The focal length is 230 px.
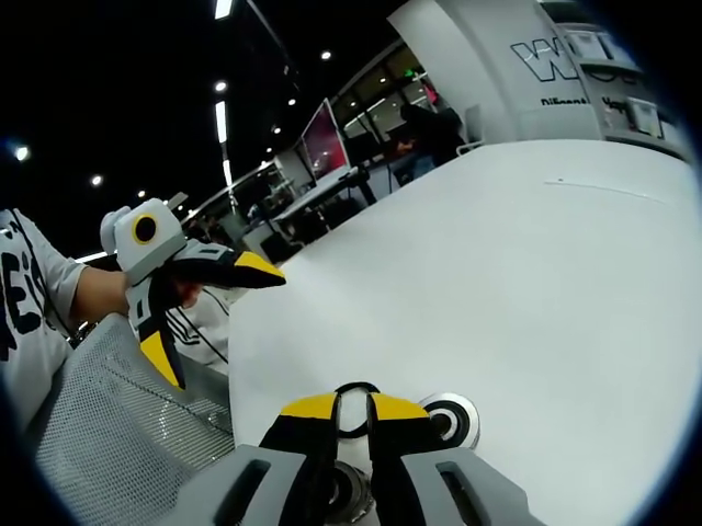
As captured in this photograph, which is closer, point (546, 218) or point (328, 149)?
point (546, 218)

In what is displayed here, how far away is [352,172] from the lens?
0.599 metres

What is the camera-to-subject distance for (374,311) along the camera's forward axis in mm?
237

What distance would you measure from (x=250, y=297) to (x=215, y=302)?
42.9cm

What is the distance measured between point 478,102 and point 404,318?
7.867 ft

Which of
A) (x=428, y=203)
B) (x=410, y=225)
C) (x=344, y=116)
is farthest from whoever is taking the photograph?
(x=344, y=116)

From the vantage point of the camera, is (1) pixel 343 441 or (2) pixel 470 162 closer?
(1) pixel 343 441

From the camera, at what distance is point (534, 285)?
15.5 centimetres

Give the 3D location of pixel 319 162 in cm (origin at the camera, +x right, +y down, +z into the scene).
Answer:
(-12.1, -41.0, 75.1)

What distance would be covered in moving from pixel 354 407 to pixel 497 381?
0.329 feet

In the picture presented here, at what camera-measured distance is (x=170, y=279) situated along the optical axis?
193 mm

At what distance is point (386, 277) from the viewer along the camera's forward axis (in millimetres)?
281

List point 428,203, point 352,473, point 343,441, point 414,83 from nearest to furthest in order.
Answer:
point 352,473 → point 343,441 → point 428,203 → point 414,83

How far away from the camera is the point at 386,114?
2.966 meters

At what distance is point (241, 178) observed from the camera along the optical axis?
13.517 ft

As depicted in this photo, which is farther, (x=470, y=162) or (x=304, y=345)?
(x=470, y=162)

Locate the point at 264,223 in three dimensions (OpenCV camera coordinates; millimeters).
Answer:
(-1318, -814, 3210)

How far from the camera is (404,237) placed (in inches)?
14.17

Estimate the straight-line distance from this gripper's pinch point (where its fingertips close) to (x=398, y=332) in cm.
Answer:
8.0

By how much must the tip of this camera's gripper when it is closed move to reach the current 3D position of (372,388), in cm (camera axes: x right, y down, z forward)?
(1.0, 1.9, 3.1)

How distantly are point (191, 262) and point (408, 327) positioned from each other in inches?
8.28

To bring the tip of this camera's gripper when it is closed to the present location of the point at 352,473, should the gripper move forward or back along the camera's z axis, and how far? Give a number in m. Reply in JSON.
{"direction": "back", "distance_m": 0.034}

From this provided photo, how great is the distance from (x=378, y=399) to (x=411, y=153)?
6.742 feet

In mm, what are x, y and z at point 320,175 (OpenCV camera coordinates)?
(-121, -375, 792)

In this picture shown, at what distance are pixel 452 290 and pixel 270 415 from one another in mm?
204

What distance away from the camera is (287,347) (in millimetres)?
251

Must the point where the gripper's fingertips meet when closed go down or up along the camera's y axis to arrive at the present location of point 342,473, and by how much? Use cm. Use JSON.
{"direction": "down", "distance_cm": 4.4}
